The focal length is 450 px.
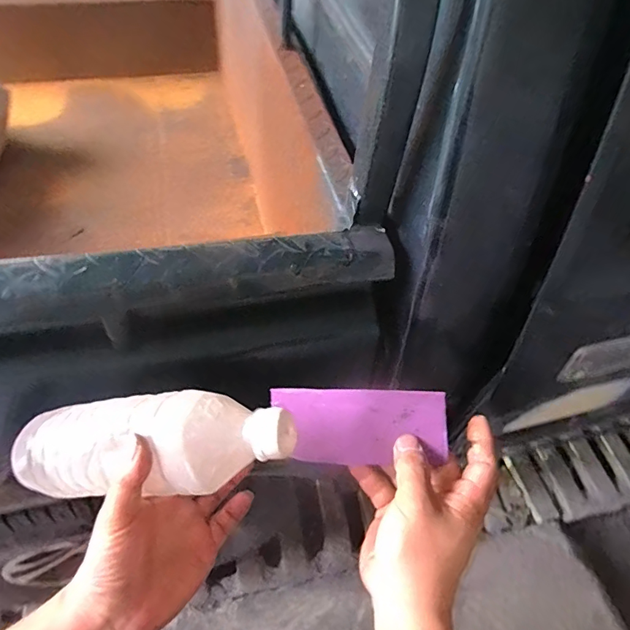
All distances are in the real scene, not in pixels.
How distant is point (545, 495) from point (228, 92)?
1.59 m

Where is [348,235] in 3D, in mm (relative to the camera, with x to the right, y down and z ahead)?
(32, -77, 439)

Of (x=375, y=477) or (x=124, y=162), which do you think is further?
(x=124, y=162)

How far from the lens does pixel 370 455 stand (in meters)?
0.35

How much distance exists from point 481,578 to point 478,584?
0.055 ft

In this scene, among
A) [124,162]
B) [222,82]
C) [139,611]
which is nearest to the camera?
[139,611]

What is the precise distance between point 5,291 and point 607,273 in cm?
57.8

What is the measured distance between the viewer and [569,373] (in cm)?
57.5

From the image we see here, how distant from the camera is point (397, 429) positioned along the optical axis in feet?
1.16

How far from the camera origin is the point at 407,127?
14.46 inches

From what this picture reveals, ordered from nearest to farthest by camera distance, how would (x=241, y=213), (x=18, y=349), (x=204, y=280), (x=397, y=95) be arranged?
1. (x=397, y=95)
2. (x=204, y=280)
3. (x=18, y=349)
4. (x=241, y=213)

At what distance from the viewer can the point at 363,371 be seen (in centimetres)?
52.9

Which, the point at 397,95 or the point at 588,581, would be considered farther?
the point at 588,581

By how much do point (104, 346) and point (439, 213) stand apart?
0.34 metres

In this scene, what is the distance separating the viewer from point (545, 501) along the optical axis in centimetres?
142.6

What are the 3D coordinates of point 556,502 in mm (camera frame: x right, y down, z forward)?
(760, 588, 1425)

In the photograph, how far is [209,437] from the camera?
0.29 meters

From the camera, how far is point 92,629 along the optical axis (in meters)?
0.28

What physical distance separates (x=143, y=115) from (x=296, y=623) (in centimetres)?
149.5

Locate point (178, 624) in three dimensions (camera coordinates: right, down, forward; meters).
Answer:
(-0.347, 0.783, 1.150)

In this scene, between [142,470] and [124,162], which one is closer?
[142,470]

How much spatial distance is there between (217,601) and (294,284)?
3.732ft

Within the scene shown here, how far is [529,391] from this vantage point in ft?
1.95
